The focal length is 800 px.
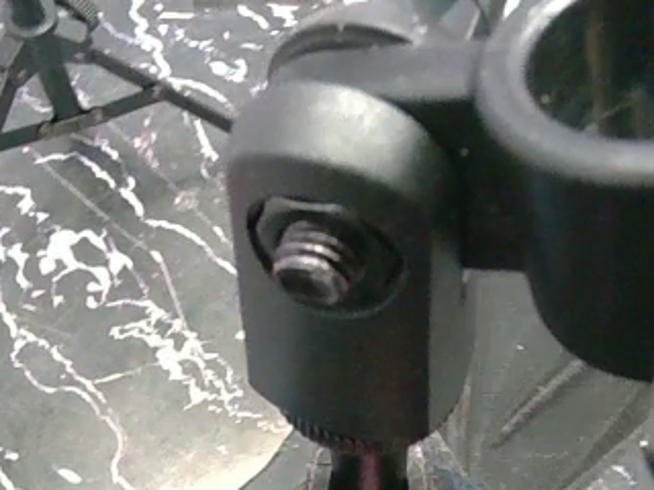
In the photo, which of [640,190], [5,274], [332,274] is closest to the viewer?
[640,190]

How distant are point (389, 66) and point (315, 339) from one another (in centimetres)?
2.6

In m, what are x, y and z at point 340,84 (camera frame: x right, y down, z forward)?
(0.001, -0.013, 0.068)

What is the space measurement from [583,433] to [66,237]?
310mm

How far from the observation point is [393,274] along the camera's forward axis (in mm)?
70

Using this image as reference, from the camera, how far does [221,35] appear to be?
48.2cm

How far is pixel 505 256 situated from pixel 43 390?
1.145 ft

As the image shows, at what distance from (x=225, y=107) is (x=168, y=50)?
0.167ft

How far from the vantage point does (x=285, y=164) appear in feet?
0.216

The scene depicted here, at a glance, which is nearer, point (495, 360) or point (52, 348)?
point (495, 360)

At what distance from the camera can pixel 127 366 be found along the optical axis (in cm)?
38.7

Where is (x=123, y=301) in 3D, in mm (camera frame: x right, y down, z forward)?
(-100, 28, 403)

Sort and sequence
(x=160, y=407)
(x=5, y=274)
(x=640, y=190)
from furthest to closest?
(x=5, y=274), (x=160, y=407), (x=640, y=190)

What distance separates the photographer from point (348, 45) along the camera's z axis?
7.3 cm

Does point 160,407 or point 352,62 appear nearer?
point 352,62

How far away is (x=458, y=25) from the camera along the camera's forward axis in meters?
0.078

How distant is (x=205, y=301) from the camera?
15.93 inches

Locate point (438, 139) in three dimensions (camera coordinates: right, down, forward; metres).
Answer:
(0.009, -0.009, 0.066)

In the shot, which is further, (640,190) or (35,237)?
(35,237)

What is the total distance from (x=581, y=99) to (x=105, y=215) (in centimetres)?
38.6

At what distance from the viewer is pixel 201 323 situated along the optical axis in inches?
15.71

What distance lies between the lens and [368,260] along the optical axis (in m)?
0.069
